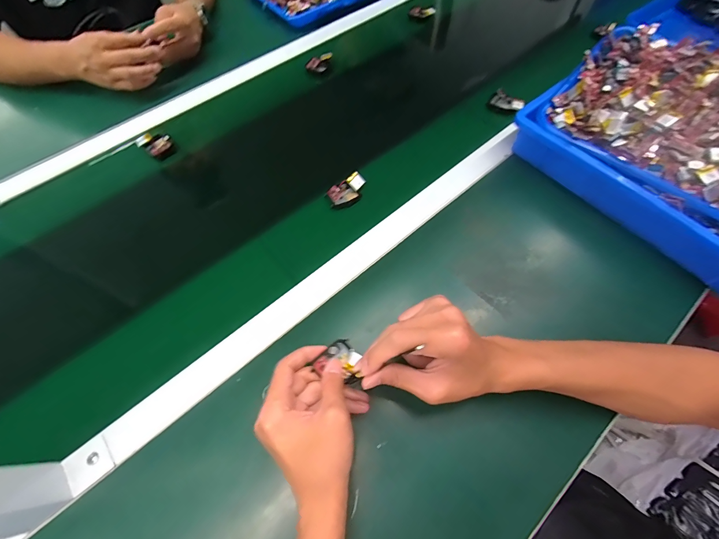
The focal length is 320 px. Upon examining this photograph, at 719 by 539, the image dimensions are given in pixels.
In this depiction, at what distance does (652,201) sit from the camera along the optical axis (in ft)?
1.25

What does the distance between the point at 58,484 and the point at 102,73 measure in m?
0.59

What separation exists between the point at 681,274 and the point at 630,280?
5.2 cm

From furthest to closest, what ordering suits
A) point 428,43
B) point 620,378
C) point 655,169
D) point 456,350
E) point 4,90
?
point 428,43
point 4,90
point 655,169
point 620,378
point 456,350

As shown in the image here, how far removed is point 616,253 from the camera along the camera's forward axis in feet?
1.43

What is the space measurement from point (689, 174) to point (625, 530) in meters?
0.43

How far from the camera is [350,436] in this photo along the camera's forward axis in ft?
0.90

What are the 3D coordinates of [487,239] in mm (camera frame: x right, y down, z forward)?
(199, -47, 501)

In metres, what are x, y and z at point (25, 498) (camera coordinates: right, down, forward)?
(-0.274, 0.188, 0.265)

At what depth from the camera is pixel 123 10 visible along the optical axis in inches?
28.13

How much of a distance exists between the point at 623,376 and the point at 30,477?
0.54 m

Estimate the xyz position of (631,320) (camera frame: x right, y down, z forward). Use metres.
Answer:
(0.336, 0.062, 0.399)

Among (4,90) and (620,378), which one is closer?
(620,378)

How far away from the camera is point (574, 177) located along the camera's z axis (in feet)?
1.45

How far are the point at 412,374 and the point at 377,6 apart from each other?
0.84m

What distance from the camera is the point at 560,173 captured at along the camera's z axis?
0.45 meters

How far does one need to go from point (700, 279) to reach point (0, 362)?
0.87 meters

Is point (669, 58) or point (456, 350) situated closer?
point (456, 350)

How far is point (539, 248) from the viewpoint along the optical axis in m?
0.47

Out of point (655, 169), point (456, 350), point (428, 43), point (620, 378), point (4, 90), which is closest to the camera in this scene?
point (456, 350)

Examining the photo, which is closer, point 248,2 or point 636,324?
point 636,324

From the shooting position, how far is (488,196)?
478mm

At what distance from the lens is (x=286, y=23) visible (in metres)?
0.68
